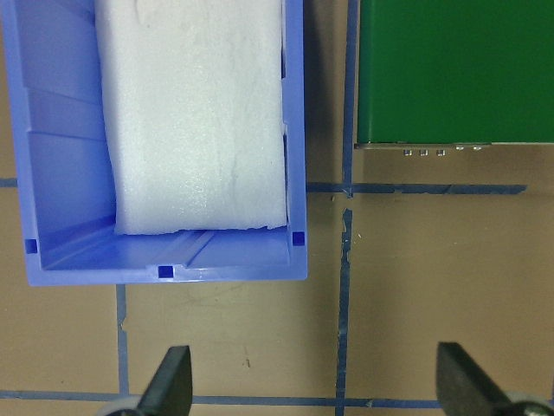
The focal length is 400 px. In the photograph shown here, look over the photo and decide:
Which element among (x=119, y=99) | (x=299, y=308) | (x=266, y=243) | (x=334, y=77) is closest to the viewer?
(x=266, y=243)

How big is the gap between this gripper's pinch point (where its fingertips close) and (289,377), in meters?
0.303

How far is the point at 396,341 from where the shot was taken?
0.431 m

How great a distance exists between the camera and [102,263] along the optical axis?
0.301 m

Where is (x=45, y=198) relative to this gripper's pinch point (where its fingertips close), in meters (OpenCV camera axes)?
(-0.182, -0.066, 0.130)

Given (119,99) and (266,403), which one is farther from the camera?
(266,403)

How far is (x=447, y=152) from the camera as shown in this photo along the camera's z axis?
406 millimetres

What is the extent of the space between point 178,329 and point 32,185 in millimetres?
221

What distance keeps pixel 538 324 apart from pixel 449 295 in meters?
0.103

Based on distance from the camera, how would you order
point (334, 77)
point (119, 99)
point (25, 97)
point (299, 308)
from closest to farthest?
point (25, 97), point (119, 99), point (334, 77), point (299, 308)

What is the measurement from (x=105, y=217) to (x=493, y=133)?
0.350m

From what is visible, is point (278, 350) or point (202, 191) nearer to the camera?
point (202, 191)

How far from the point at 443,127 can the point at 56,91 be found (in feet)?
1.011

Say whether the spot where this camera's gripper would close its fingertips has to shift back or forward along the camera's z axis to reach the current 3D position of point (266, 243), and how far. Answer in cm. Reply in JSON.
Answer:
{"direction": "forward", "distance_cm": 18.3}

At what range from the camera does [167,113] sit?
0.370 metres

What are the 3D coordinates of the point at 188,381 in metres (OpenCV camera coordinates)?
(-0.032, 0.061, 0.142)

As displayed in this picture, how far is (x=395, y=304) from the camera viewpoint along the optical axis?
1.397 ft

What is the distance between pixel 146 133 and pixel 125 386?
10.93 inches

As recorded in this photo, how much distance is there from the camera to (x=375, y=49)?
0.327m

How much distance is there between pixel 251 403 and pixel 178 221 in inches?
8.66

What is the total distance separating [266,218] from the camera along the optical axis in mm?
382

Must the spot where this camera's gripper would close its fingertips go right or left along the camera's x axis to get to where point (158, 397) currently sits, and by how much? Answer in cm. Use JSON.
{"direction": "left", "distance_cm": 4.6}

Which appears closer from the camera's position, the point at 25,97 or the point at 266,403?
the point at 25,97

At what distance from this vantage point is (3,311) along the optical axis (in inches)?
16.93

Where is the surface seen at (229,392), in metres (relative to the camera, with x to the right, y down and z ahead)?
(-0.054, 0.200, 0.439)

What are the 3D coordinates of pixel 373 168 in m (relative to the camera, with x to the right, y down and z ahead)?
(0.096, -0.042, 0.408)

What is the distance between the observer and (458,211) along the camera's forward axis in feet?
1.355
